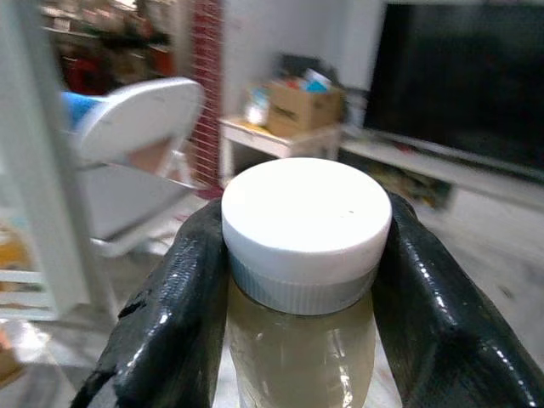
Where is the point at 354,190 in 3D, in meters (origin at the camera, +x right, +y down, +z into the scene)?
(0.018, -0.002, 0.076)

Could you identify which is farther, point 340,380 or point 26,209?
point 26,209

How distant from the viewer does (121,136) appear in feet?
2.734

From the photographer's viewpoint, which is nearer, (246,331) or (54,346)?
(246,331)

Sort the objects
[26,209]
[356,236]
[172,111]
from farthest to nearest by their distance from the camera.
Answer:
[172,111] > [26,209] > [356,236]

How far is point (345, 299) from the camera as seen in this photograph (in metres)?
0.071

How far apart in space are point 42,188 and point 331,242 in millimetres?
721

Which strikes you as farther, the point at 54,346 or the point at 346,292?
the point at 54,346

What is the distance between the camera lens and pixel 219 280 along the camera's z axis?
6.9 cm

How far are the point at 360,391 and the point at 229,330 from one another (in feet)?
0.125

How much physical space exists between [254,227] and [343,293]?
0.023 metres

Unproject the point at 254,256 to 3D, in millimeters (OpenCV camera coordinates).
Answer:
(-3, 11, 66)

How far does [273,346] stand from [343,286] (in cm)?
2.4

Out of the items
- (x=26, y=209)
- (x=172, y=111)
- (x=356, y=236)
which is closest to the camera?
(x=356, y=236)

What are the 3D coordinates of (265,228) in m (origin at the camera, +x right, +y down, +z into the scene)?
(-0.001, 0.005, 0.066)

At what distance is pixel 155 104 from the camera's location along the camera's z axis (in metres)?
0.865

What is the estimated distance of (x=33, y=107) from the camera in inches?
23.02

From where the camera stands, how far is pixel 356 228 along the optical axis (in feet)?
0.217

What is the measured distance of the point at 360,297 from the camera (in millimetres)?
75

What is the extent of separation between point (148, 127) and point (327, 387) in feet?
2.952

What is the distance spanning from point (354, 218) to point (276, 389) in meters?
0.050

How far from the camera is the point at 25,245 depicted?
0.657 metres

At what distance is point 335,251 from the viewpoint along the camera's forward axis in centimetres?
6.3
